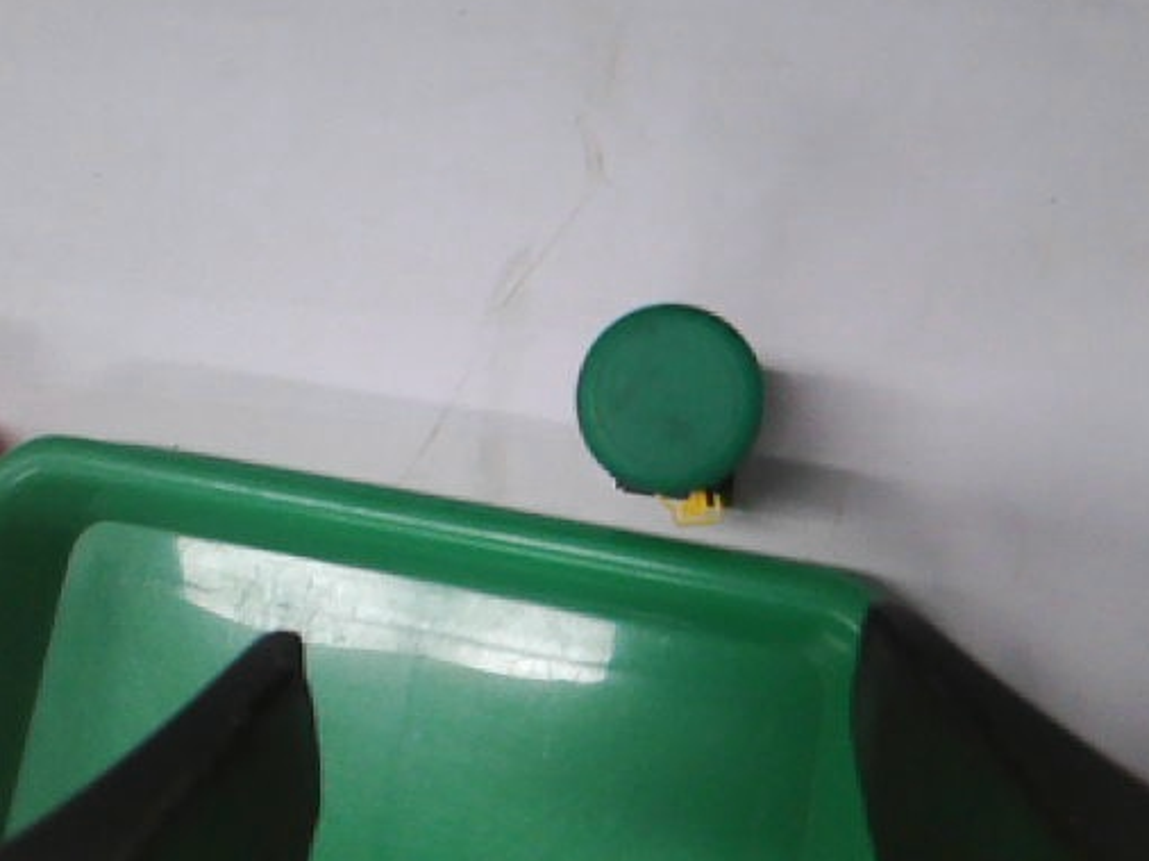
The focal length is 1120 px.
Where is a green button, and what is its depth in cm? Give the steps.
Pixel: (673, 389)
Edge pixels: (669, 305), (669, 494)
Size in pixels = 494 - 305 = 189 px
Physical size ~ 3.8 cm
Distance from the camera = focal length * physical size / size in pixels = 1120 * 3.8 / 189 = 22.5 cm
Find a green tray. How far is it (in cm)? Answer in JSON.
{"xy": [586, 730], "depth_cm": 29.1}
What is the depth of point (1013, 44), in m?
0.302
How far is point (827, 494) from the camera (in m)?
0.291
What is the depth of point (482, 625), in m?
0.298
